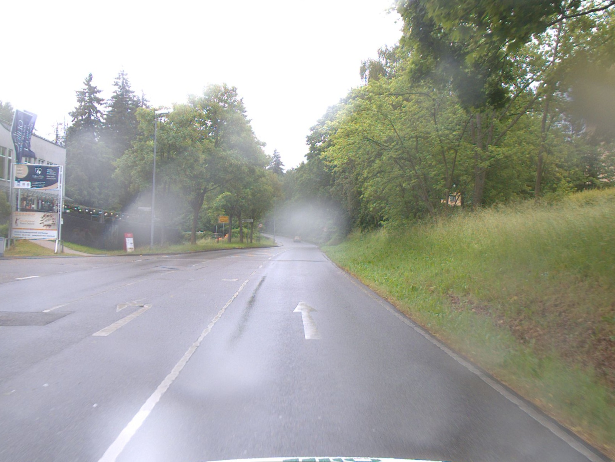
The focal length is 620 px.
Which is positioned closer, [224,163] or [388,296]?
[388,296]

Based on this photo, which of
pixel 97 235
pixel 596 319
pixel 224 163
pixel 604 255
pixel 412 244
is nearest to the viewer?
pixel 596 319

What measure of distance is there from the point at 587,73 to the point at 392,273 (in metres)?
8.44

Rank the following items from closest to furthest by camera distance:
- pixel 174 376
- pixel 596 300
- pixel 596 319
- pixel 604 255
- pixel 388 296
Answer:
pixel 174 376, pixel 596 319, pixel 596 300, pixel 604 255, pixel 388 296

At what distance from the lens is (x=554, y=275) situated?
13100mm

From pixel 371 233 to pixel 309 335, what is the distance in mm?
43327

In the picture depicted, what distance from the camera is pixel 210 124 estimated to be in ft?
169

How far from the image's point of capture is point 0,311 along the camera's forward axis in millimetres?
11364

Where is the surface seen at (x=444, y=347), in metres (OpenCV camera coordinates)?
(1.81, 1.47, 8.26)

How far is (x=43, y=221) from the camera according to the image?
36.1 m

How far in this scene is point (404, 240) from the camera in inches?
1298

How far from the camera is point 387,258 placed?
96.9 feet

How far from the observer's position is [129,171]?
137 ft

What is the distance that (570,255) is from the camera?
13845 mm

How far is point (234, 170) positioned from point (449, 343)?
42.6 m

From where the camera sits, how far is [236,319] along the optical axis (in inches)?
414

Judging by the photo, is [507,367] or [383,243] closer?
[507,367]

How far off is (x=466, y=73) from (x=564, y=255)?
4.57 metres

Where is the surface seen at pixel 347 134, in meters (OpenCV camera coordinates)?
(1.84, -4.23, 28.48)

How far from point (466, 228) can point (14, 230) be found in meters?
26.8

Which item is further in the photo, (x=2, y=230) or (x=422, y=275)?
(x=2, y=230)

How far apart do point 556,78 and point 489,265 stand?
5.04m

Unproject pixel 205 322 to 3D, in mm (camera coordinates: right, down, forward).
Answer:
(-1649, 1413, 10050)
